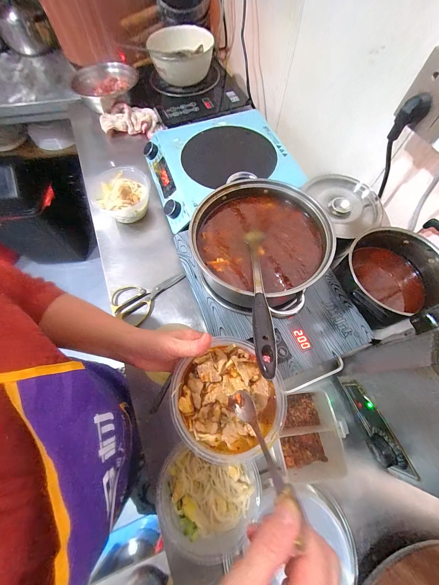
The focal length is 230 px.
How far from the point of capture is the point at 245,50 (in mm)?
691

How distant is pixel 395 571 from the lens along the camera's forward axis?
30.1 cm

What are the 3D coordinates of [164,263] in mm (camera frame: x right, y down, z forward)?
(-138, -74, 587)

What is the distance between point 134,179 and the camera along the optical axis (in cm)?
61.5

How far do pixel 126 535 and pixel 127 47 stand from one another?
5.915 feet

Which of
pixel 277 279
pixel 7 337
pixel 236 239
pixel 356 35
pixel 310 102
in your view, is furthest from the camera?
pixel 310 102

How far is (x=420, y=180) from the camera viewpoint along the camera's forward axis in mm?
465

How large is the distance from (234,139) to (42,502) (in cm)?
79.7

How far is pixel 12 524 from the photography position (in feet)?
0.554

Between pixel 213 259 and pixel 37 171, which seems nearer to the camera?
pixel 213 259

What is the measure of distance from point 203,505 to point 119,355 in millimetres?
249

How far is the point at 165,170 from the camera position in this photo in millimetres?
605

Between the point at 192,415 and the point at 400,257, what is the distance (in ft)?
1.686

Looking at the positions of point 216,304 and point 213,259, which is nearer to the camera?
point 213,259

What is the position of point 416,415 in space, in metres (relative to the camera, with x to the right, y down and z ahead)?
(0.300, 0.187, 0.354)

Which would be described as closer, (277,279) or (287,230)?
(277,279)

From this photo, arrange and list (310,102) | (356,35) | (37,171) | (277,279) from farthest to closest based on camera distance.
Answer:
(37,171) → (310,102) → (356,35) → (277,279)

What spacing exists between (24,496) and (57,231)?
1.593m

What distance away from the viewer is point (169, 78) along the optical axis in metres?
0.719

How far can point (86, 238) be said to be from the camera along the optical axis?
1.487 metres

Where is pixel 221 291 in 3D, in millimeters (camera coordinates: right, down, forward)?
(4, -1, 456)

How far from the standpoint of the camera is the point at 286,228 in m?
0.425

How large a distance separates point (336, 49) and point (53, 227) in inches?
61.65
